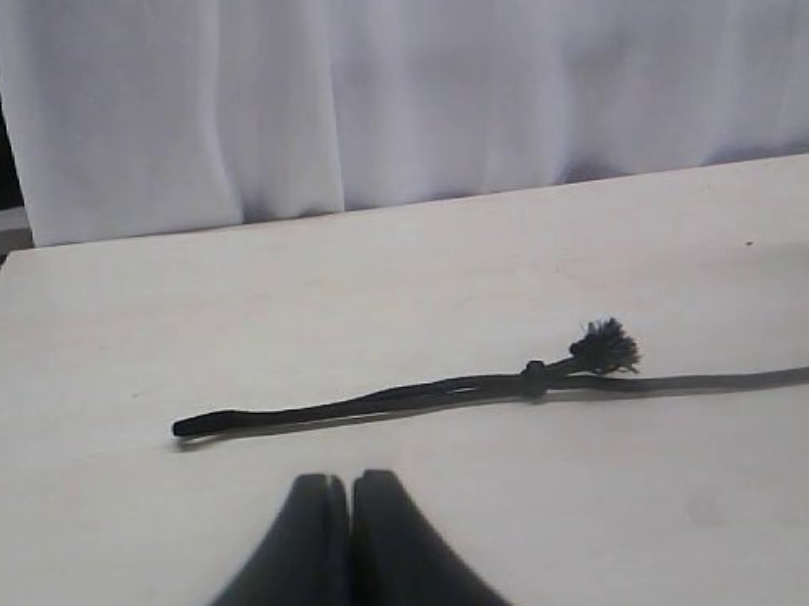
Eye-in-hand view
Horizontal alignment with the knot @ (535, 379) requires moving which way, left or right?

right

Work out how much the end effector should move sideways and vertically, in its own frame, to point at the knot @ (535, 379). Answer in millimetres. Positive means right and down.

[107, 101]

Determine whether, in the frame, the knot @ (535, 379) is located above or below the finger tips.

above

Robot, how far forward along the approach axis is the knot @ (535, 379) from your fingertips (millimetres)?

319

